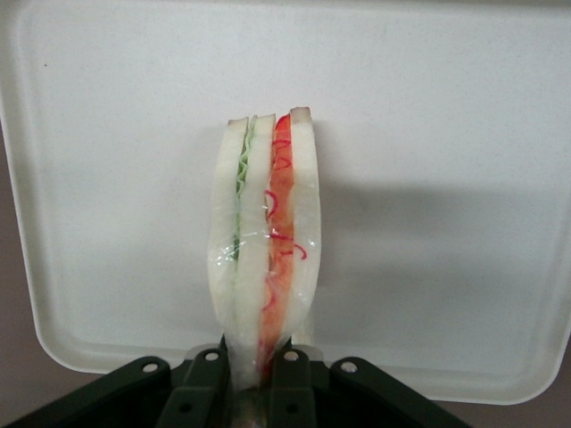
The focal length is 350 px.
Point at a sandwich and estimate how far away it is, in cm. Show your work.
Position in the image: (267, 241)
Opposite edges: (208, 249), (320, 249)
Size in the image = 320 - 208 = 112 px
Real size ≈ 4.7 cm
Depth = focal length · real size / size in the image = 350 · 4.7 / 112 = 14.7 cm
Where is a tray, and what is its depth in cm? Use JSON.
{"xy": [445, 178], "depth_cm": 21.9}
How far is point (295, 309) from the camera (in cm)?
13.3
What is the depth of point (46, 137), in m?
0.23
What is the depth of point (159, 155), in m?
0.23
